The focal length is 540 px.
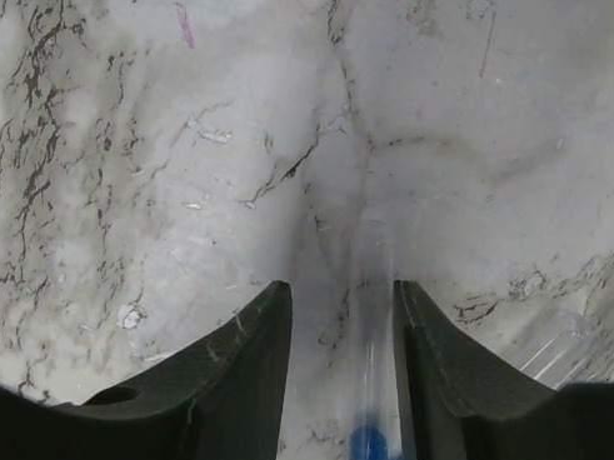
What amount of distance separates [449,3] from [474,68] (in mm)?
18

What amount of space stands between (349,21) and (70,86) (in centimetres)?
7.5

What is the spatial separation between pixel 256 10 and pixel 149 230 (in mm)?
67

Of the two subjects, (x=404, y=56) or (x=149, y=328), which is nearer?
(x=404, y=56)

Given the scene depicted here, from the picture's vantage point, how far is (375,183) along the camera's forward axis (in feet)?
0.496

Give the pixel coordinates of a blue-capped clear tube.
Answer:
(372,333)

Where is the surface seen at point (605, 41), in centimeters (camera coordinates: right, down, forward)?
(8.2, -5.2, 13.9)

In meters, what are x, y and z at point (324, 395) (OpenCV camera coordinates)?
(0.006, 0.051, 0.169)

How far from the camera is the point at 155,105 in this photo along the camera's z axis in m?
0.149

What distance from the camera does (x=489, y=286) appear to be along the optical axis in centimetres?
15.8

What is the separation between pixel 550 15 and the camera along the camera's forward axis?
0.452 ft

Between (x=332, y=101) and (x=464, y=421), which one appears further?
(x=332, y=101)

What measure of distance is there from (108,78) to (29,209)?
43mm

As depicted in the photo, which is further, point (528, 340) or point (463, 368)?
point (528, 340)

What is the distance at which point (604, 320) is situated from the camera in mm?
159

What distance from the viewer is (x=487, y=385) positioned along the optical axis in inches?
2.95

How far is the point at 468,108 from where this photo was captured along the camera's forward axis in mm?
145

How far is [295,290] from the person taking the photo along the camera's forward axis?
0.160m
